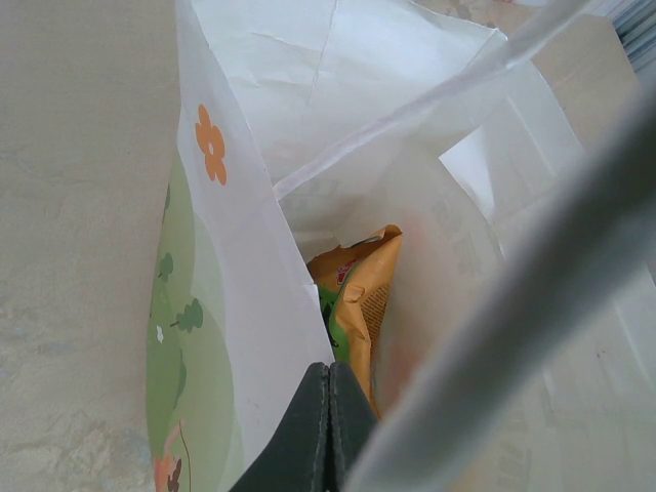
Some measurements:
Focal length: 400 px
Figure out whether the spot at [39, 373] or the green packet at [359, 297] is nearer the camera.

That would be the green packet at [359, 297].

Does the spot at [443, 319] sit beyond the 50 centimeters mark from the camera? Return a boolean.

false

